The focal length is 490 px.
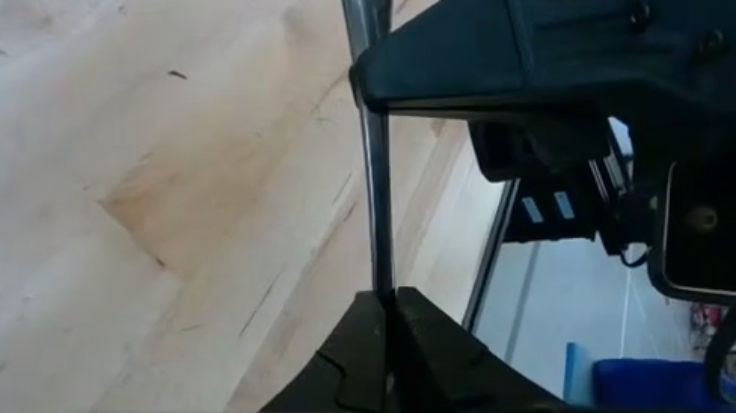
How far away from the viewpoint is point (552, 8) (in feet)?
0.355

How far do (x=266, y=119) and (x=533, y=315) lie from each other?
2.438m

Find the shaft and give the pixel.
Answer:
(376,284)

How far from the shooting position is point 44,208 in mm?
147

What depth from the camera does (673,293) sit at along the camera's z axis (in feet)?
0.509

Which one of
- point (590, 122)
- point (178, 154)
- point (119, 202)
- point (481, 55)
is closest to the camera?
point (481, 55)

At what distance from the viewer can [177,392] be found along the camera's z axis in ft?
0.568

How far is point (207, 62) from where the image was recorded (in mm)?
205

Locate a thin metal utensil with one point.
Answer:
(374, 175)

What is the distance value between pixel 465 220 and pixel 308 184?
6.40 inches

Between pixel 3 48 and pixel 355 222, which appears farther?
pixel 355 222

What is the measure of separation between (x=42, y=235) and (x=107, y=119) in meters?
0.047

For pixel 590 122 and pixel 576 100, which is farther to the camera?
pixel 590 122

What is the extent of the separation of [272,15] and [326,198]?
94 mm

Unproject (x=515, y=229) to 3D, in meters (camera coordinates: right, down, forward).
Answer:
(0.198, 0.032, 0.676)

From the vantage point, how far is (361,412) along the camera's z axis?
0.189ft

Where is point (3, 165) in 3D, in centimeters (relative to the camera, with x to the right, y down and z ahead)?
(-11.0, -1.3, 14.0)

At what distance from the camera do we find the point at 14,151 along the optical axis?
0.143 m

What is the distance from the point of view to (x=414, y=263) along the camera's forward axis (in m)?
0.308
